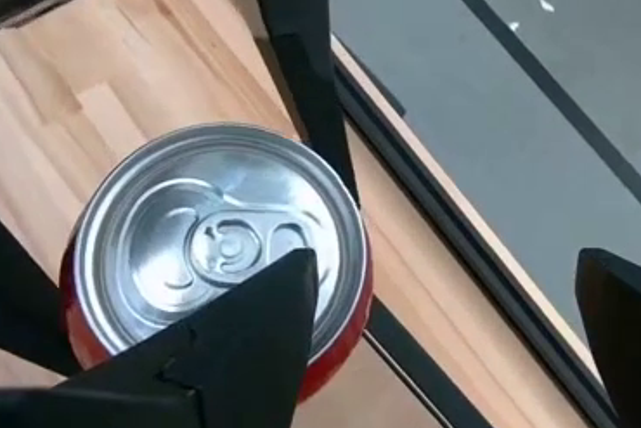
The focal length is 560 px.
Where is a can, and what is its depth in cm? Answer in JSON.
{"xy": [224, 196], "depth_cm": 11.7}
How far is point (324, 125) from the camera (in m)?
0.139
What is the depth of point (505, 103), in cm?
160.1
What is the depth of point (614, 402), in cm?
9.2
